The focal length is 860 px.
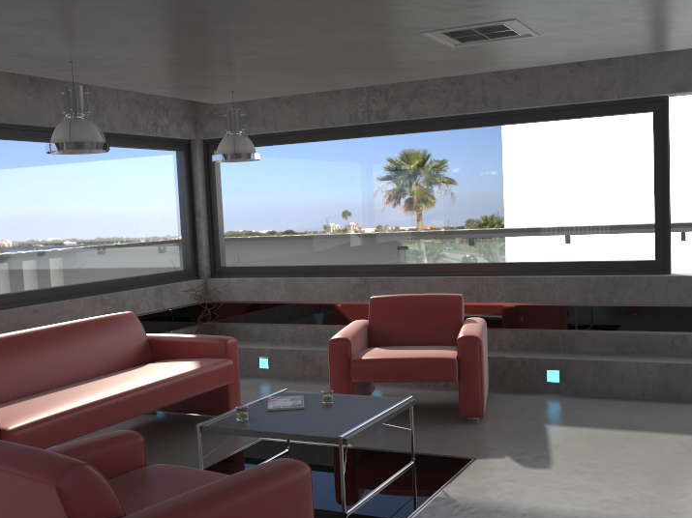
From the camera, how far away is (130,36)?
4.73 m

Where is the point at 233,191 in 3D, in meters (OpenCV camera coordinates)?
(-1.20, -0.72, 9.23)

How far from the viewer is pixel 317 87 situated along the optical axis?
23.0 feet

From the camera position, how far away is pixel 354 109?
832 cm

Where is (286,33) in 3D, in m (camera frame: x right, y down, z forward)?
(-0.33, -1.27, 4.85)

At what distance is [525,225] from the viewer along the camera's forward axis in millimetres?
7865

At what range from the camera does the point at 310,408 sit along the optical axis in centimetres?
530

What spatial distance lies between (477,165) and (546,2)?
3650 mm

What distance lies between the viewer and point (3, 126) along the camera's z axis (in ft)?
22.8

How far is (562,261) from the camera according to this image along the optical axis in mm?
7731

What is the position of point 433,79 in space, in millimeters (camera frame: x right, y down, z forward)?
(802, -1651, 7955)

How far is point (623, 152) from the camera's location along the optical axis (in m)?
7.44

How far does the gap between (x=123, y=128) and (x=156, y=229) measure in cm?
114

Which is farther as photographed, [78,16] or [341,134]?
[341,134]

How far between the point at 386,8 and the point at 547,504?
2.75 metres

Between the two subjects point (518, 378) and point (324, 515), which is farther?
point (518, 378)

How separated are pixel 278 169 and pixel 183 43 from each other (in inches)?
158

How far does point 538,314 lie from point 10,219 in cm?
461

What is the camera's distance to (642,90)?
7159 millimetres

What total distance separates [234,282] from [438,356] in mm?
3304

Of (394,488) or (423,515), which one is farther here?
(394,488)

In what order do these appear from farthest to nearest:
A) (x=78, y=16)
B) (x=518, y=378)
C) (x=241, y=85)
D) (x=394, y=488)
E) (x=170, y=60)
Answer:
(x=518, y=378) > (x=241, y=85) > (x=170, y=60) > (x=394, y=488) > (x=78, y=16)

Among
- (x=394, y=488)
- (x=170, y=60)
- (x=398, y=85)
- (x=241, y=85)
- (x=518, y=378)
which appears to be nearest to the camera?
(x=394, y=488)
